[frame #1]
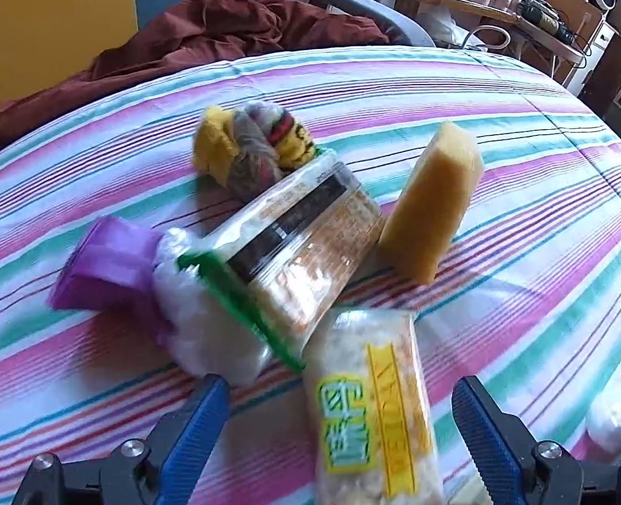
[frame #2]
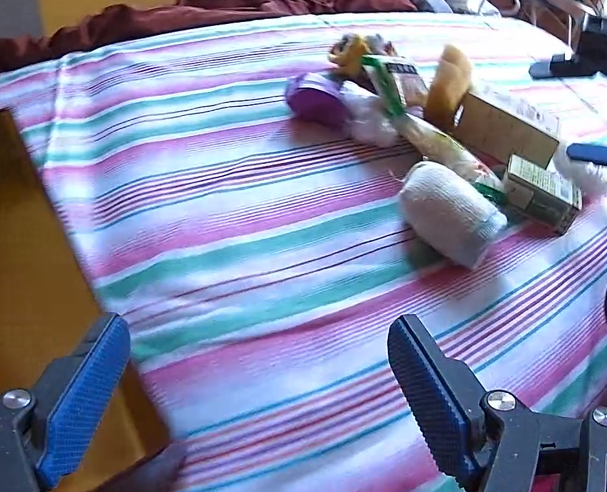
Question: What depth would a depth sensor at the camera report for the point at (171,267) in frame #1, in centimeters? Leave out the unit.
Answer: 13

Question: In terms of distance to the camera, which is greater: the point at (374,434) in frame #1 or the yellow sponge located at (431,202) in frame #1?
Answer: yellow sponge located at (431,202) in frame #1

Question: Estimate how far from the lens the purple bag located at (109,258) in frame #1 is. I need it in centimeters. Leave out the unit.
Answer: 13

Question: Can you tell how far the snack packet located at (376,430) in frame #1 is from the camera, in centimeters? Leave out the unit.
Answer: 11

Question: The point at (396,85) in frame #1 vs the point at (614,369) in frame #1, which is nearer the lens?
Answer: point at (614,369) in frame #1

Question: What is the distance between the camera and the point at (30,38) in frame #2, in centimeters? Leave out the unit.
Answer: 42

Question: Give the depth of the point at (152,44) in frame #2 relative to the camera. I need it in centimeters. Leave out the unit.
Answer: 40

